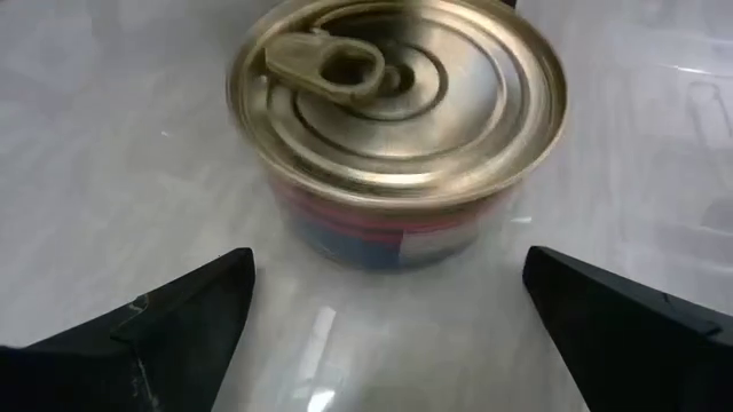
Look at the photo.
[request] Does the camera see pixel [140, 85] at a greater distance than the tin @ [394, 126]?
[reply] yes
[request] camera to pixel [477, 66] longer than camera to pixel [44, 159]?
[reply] no
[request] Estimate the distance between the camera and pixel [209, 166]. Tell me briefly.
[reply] Estimated at 13.5 centimetres.
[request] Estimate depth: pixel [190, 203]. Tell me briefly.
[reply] Somewhere near 12.7 centimetres.
